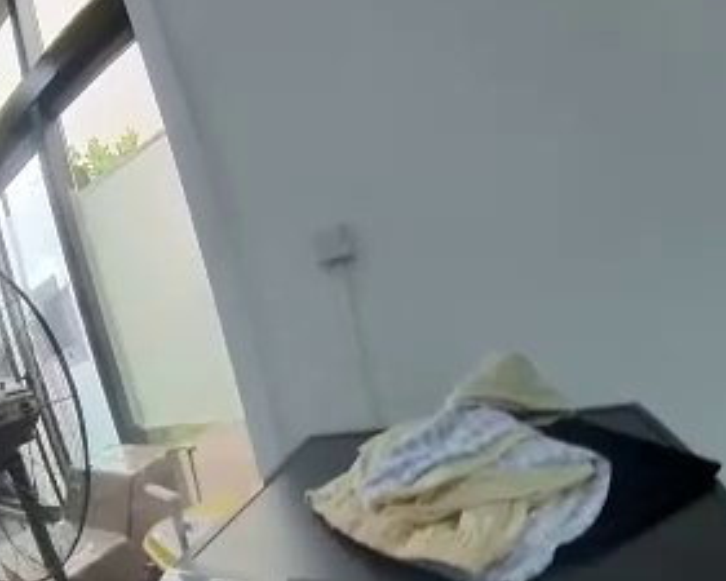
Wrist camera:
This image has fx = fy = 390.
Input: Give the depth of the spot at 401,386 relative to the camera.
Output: 0.98 m
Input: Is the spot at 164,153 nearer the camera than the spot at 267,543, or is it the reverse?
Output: The spot at 267,543
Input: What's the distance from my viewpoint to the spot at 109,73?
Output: 1.62 m
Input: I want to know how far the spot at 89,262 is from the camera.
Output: 1.69 m
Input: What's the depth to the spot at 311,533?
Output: 0.39 m
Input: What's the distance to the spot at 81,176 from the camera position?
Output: 1.70 m
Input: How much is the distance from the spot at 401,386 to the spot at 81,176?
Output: 1.85 m
